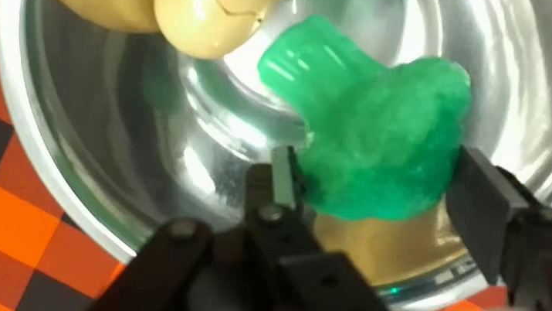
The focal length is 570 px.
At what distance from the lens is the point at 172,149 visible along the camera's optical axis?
24.4 centimetres

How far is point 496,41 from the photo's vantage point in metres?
0.202

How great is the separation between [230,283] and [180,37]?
0.392 feet

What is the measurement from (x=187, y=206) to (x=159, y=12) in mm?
81

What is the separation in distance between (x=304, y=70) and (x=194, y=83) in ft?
0.293

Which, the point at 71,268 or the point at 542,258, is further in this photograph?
the point at 71,268

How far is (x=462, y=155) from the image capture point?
16.3 centimetres

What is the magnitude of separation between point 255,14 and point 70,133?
82 mm

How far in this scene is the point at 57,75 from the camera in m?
0.203

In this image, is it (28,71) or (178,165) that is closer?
(28,71)

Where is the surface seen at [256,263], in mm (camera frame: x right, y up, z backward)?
(-4, -22, -119)

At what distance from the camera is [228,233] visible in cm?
12.8

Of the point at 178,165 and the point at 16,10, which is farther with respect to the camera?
the point at 178,165

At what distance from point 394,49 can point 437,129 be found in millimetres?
94

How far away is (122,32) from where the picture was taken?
22.6 cm

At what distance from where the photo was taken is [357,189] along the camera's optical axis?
6.03 inches

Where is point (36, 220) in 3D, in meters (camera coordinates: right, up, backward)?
(-0.132, -0.035, -0.314)

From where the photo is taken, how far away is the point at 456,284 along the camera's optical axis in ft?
0.676

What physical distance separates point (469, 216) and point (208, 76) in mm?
134

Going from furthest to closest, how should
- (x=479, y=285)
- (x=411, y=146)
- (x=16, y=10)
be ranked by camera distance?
(x=479, y=285) → (x=16, y=10) → (x=411, y=146)

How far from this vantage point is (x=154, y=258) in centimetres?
11.1

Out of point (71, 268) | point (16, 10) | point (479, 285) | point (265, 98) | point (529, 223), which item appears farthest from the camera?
point (71, 268)

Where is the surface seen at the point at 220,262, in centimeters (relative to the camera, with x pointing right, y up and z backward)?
(-1.1, -2.2, -11.8)
